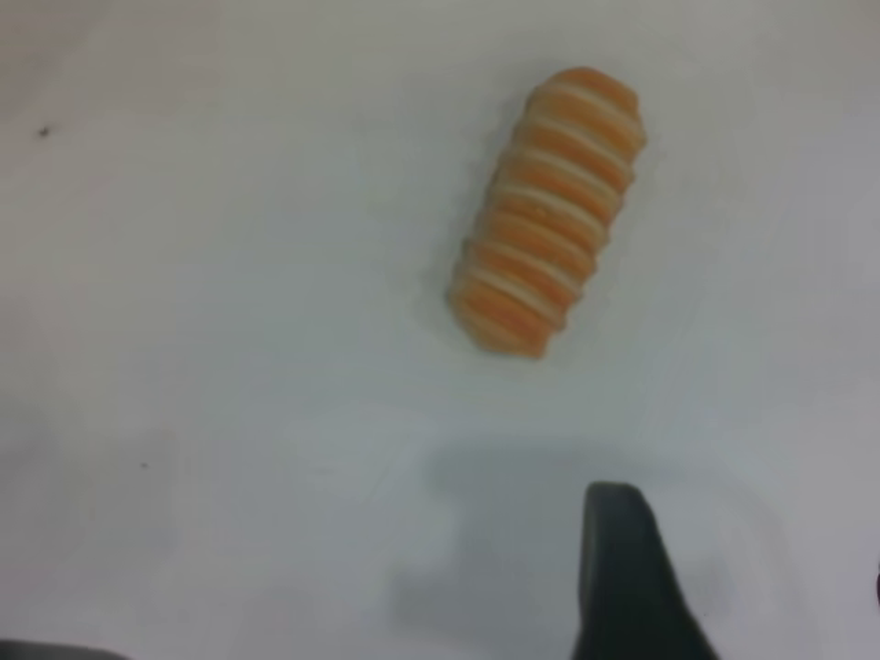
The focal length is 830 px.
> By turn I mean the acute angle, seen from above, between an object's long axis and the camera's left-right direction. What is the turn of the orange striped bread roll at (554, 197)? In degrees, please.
Roughly 67 degrees.
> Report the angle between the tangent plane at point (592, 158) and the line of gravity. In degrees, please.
Roughly 80 degrees.
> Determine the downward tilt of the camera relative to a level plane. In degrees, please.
Roughly 80 degrees.
